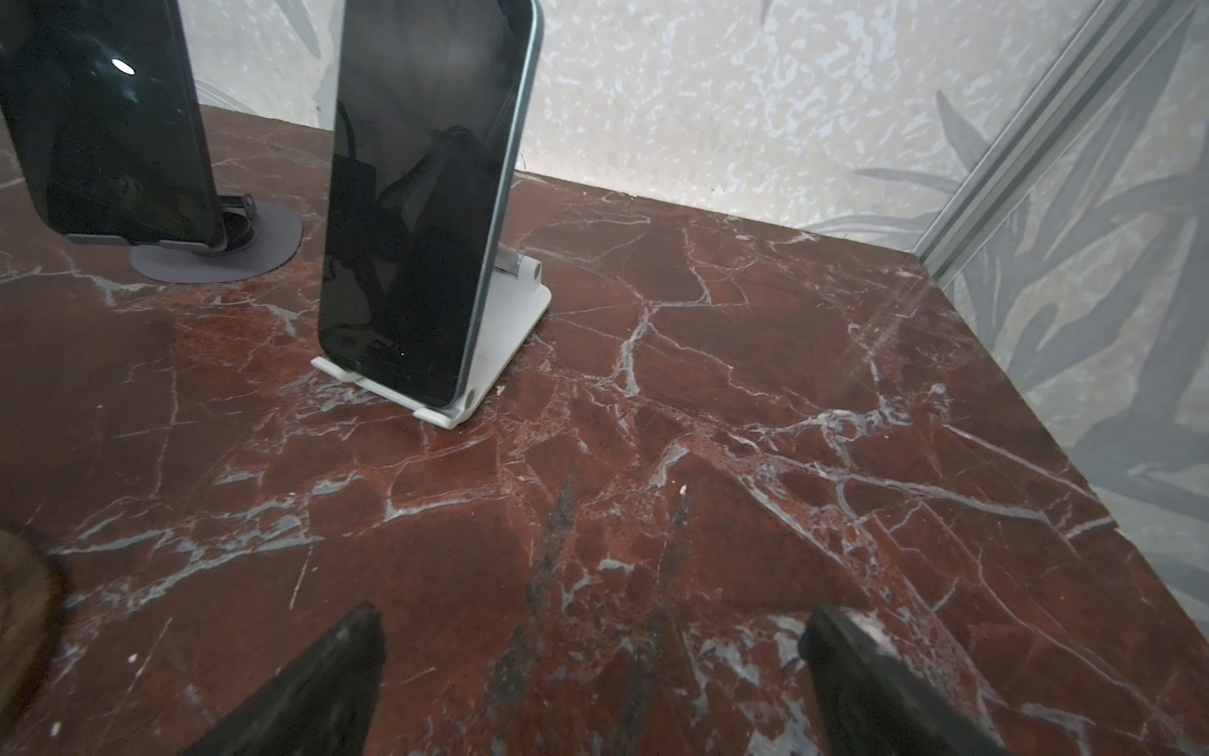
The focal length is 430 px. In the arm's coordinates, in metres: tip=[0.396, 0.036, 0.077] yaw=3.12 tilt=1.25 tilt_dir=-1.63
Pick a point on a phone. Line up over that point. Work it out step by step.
Phone: at (419, 195)
Going straight down, the gripper lands at: (556, 694)
Gap right in the picture ~ -0.066 m
Gap up in the picture ~ 0.130 m
Picture right, in the arm's axes = (cos(yaw), sin(yaw)) = (cos(3.12), sin(3.12)) = (-1.000, 0.022)
Picture up, in the arm's axes = (-sin(yaw), cos(yaw)) = (-0.022, -1.000)
Move = gap right * picture right + gap up * picture up = -0.066 * (-1.000, 0.022) + 0.130 * (-0.022, -1.000) = (0.063, -0.131) m
New position = tip + move = (0.396, 0.036) + (0.063, -0.131) = (0.459, -0.095) m
Length of the move = sqrt(0.063**2 + (-0.131)**2) = 0.145 m
Lined up before moving (within 0.02 m)? 0.145 >= 0.02, so no
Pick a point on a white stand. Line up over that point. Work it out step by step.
White stand: at (517, 314)
Going straight down, the gripper lands at: (556, 694)
Gap right in the picture ~ -0.032 m
Gap up in the picture ~ 0.169 m
Picture right, in the arm's axes = (cos(yaw), sin(yaw)) = (cos(3.12), sin(3.12)) = (-1.000, 0.022)
Picture up, in the arm's axes = (-sin(yaw), cos(yaw)) = (-0.022, -1.000)
Move = gap right * picture right + gap up * picture up = -0.032 * (-1.000, 0.022) + 0.169 * (-0.022, -1.000) = (0.028, -0.170) m
New position = tip + move = (0.396, 0.036) + (0.028, -0.170) = (0.424, -0.134) m
Length of the move = sqrt(0.028**2 + (-0.170)**2) = 0.172 m
Lined up before moving (within 0.02 m)? 0.172 >= 0.02, so no
